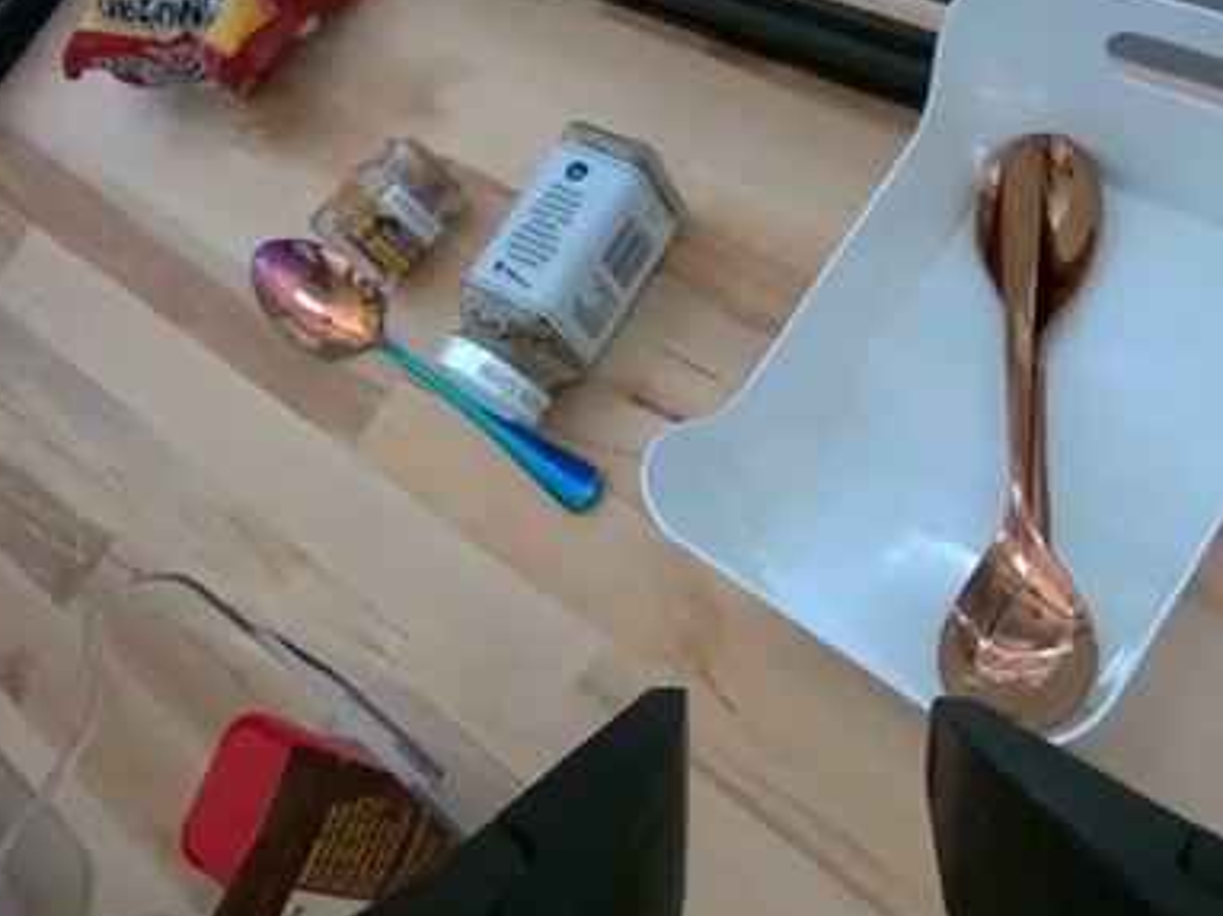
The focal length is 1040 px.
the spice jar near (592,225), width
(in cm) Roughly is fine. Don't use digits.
Five centimetres.
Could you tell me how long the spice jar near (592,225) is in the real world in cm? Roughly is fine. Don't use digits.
Eleven centimetres.
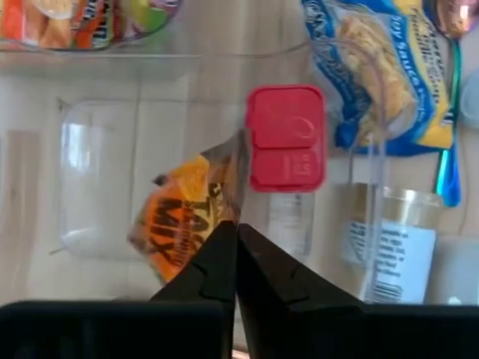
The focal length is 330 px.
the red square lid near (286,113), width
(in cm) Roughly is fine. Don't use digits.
Four centimetres.
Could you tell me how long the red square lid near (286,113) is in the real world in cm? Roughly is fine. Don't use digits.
Six centimetres.
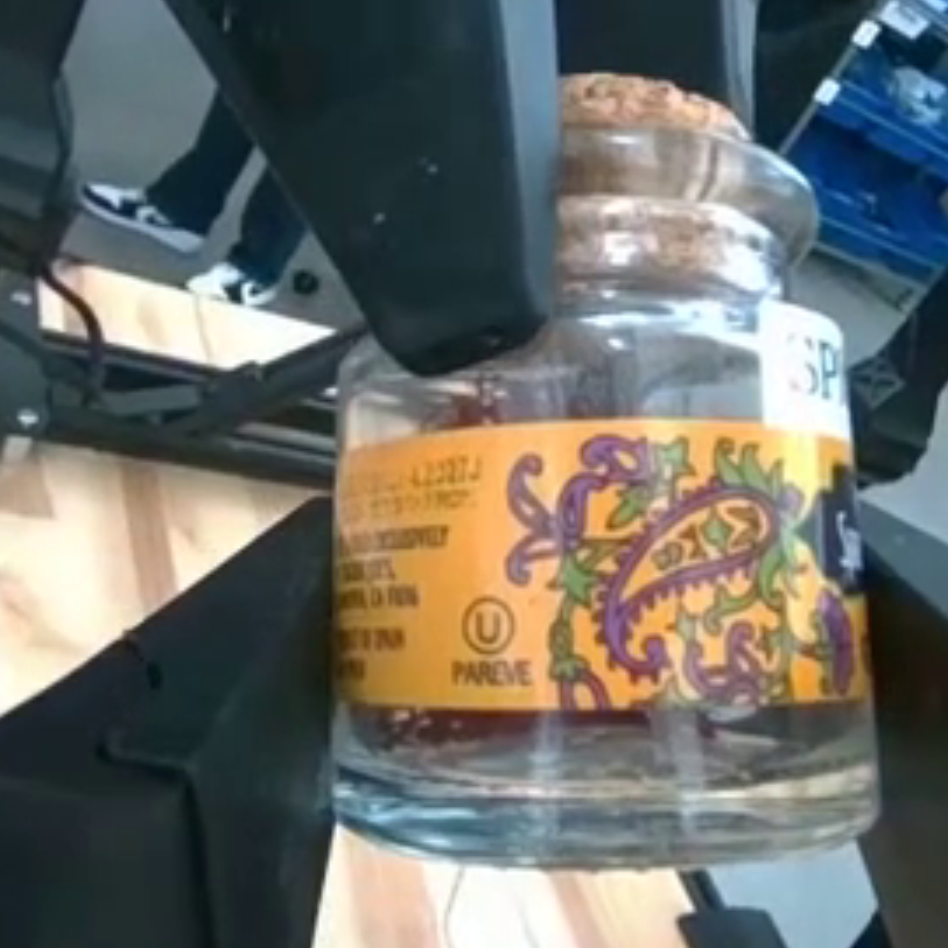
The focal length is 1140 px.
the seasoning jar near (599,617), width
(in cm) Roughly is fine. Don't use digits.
Four centimetres.
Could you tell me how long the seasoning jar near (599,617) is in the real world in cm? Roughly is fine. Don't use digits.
Six centimetres.
